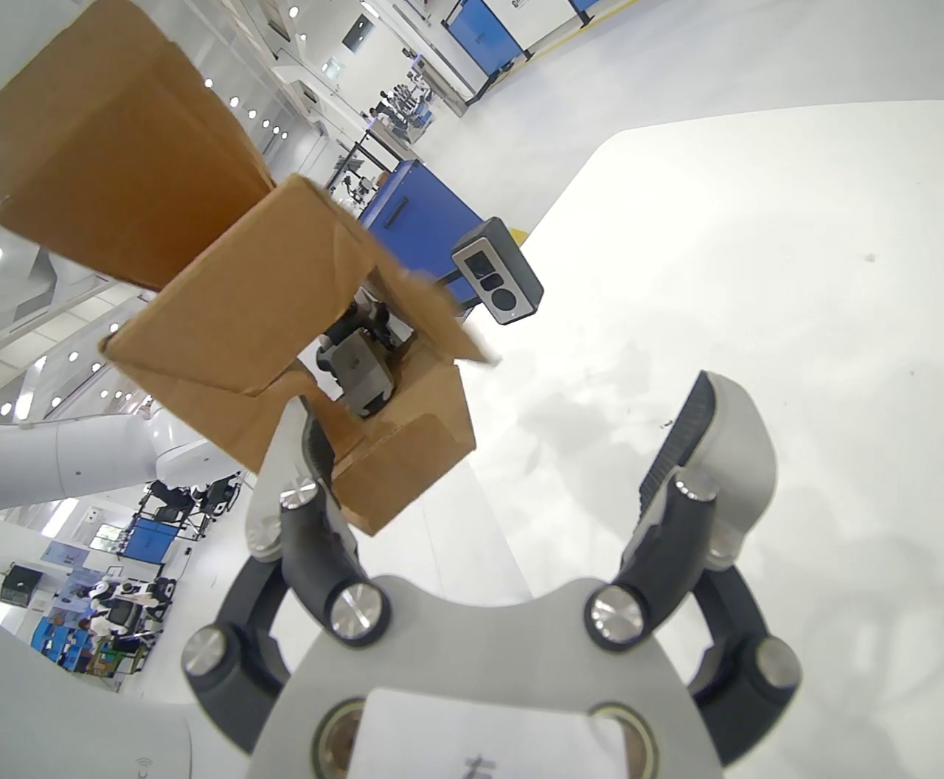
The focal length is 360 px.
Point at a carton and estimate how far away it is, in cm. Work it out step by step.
Pixel: (172, 203)
Opposite edges: (134, 380), (314, 186)
Apparent size = sqrt((314 - 134)^2 + (380 - 186)^2) = 265 px
True size: about 8.0 cm
Depth = focal length * true size / apparent size = 360 * 8.0 / 265 = 10.9 cm
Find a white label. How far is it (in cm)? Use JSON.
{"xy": [408, 734], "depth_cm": 4.3}
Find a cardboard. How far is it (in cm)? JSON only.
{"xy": [126, 166], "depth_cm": 10.5}
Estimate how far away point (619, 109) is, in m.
2.152
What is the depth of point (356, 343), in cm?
16.9
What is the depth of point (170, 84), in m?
0.101
